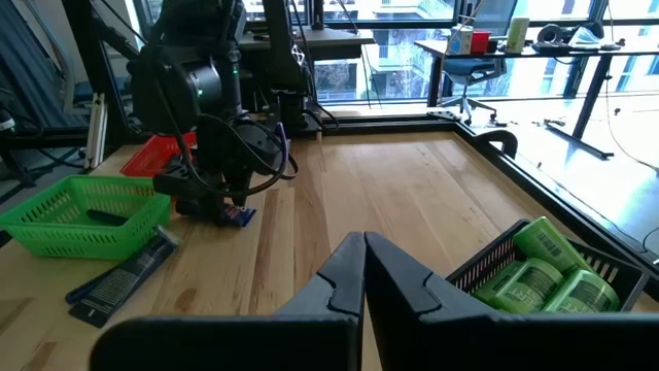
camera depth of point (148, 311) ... 32.1 cm
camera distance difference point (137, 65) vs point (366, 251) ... 19.6 cm
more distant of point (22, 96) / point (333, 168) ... point (22, 96)
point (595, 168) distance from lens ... 250.6 cm
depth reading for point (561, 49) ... 230.9 cm
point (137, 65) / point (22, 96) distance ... 276.7 cm
